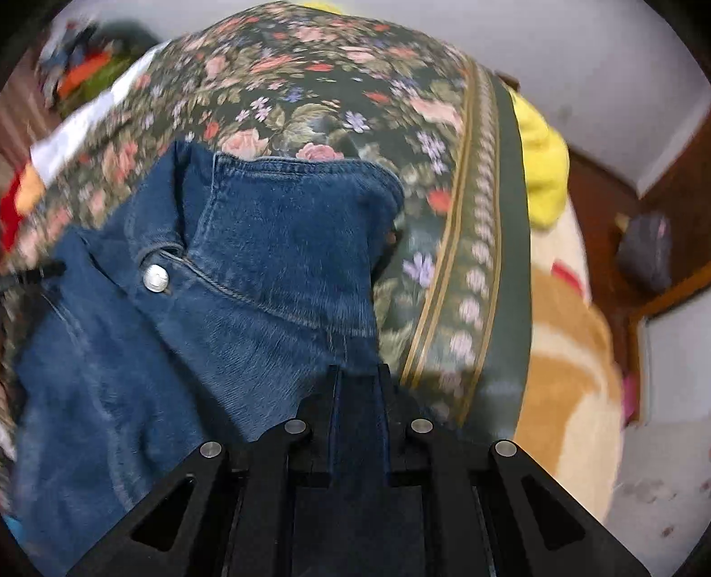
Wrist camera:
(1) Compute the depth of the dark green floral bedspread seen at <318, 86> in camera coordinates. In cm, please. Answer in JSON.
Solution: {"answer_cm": 20}
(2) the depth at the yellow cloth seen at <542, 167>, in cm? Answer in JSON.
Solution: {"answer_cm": 21}
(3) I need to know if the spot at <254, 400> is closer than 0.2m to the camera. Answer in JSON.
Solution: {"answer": true}
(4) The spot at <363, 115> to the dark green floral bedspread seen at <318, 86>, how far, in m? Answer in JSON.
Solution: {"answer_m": 0.06}
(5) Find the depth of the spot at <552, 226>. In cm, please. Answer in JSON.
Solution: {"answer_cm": 24}
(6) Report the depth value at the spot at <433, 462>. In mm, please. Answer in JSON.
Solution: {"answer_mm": 59}
